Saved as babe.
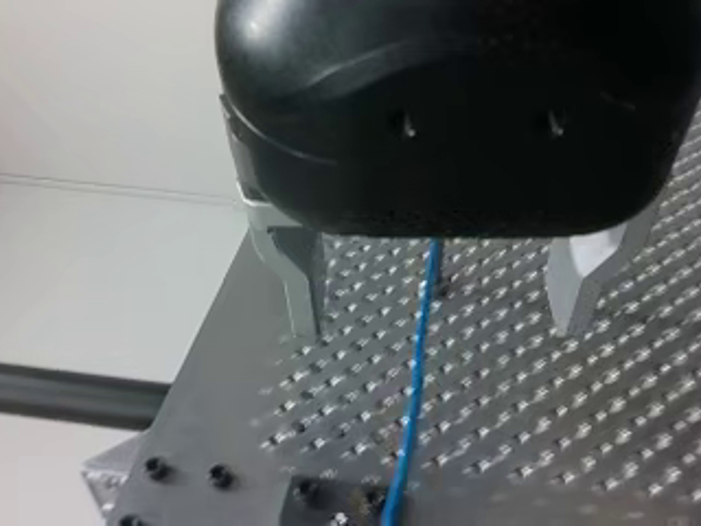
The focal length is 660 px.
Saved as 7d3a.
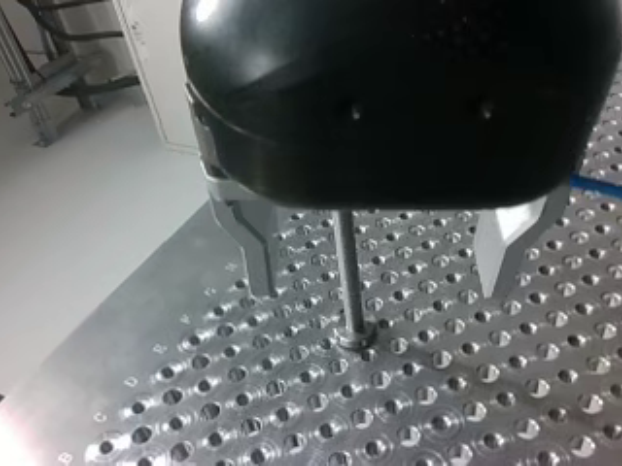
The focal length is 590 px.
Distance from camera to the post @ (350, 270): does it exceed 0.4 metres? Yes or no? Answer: No.
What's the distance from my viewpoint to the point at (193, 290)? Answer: Approx. 0.308 metres.
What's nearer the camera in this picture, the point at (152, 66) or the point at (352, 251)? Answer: The point at (352, 251).
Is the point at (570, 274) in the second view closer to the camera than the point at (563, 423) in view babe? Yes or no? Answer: Yes.
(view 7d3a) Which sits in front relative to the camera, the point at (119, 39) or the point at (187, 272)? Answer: The point at (187, 272).
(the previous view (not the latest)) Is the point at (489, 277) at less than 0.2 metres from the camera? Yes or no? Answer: No.
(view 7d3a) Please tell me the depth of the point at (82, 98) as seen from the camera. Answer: Approx. 1.980 metres.
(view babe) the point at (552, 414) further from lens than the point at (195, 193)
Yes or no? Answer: No.
